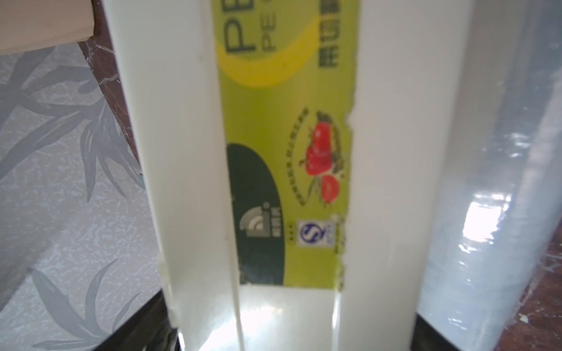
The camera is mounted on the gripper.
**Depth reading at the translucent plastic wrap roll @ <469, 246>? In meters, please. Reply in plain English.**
The distance from the camera to the translucent plastic wrap roll @ <469, 246> is 0.112 m.

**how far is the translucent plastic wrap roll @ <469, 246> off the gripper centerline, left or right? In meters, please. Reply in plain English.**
Seen from the wrist camera, the translucent plastic wrap roll @ <469, 246> is offset from the fingertips by 0.106 m to the right.

